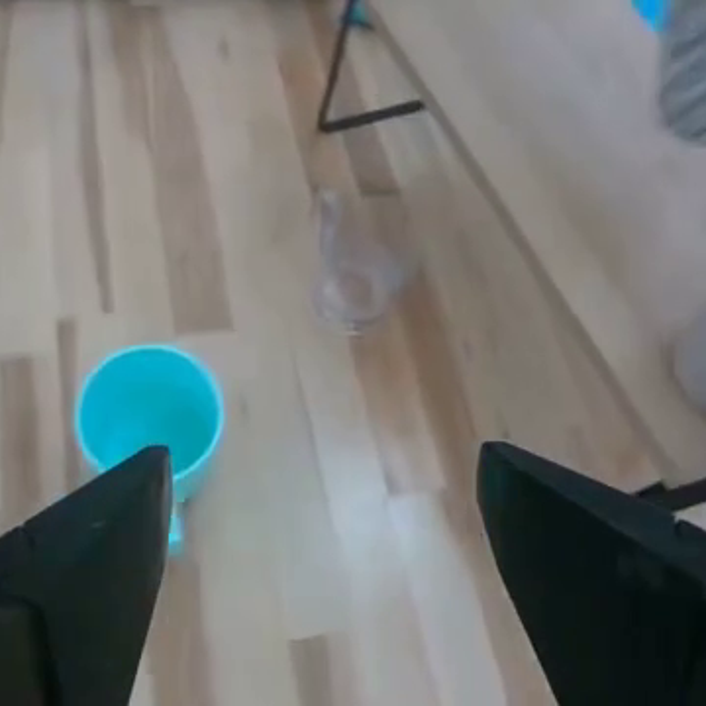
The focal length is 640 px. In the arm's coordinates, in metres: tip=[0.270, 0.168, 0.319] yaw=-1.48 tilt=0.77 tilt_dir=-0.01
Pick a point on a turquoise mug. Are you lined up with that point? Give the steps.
Turquoise mug: at (151, 399)
Where the gripper would land if lowered vertically: (231, 587)
Error right in the picture ≈ -0.056 m
Error up in the picture ≈ 0.113 m
Picture right, in the arm's axes = (cos(yaw), sin(yaw)) = (cos(-1.48), sin(-1.48)) = (0.091, -0.996)
Picture up, in the arm's axes = (-sin(yaw), cos(yaw)) = (0.996, 0.091)
Move = error right * picture right + error up * picture up = -0.056 * (0.091, -0.996) + 0.113 * (0.996, 0.091) = (0.107, 0.066) m
Target = tip + move = (0.270, 0.168) + (0.107, 0.066) = (0.377, 0.234) m
Distance to move = sqrt(0.107^2 + 0.066^2) = 0.126 m
Lined up (within 0.02 m)? 0.126 >= 0.02, so no
